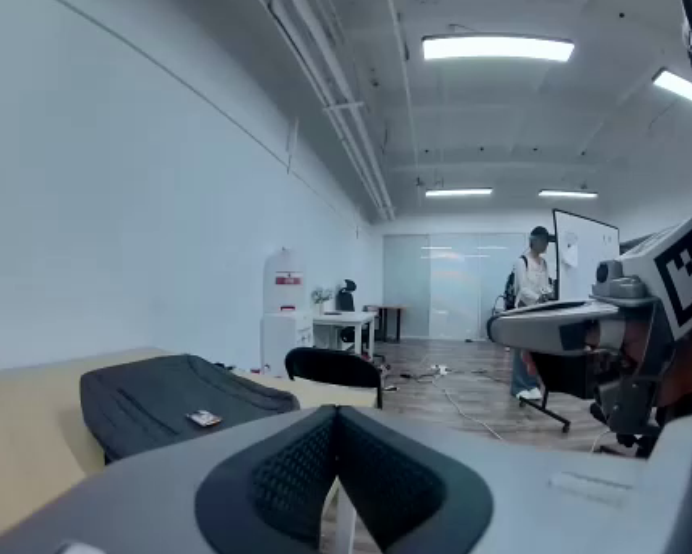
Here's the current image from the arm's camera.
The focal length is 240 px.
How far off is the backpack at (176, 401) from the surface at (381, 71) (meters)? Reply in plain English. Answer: Somewhere around 3.18 m.
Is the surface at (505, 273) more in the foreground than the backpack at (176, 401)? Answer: no
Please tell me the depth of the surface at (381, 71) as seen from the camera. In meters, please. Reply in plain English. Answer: The camera is 2.24 m from the surface at (381, 71).
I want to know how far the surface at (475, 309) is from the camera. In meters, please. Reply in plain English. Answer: About 4.49 m from the camera.
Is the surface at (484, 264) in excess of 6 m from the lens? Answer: no
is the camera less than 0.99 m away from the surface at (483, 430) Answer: no
